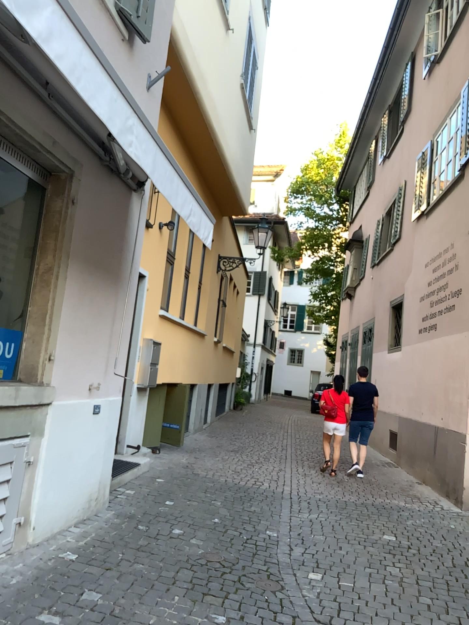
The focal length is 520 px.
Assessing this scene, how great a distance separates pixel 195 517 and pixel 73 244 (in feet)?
8.60

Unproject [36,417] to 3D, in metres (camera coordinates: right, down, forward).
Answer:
(-1.32, 0.75, 3.49)

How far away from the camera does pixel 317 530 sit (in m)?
4.75

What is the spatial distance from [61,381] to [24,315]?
0.55 m

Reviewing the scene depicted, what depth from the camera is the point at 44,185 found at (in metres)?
3.82

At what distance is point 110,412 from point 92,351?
24.6 inches

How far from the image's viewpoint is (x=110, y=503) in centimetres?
470

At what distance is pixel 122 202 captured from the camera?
4.62m

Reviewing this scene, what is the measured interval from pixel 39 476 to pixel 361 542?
9.14ft

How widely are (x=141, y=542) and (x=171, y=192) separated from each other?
102 inches

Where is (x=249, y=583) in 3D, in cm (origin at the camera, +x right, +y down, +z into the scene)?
(10, 187, 351)

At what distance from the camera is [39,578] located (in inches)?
122

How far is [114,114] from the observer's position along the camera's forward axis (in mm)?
2492

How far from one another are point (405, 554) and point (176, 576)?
6.78 feet

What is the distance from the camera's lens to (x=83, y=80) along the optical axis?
2.16 m

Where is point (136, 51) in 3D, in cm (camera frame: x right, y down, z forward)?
(-84, -220, 451)

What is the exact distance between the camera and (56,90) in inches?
131

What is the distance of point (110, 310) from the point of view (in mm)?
4523
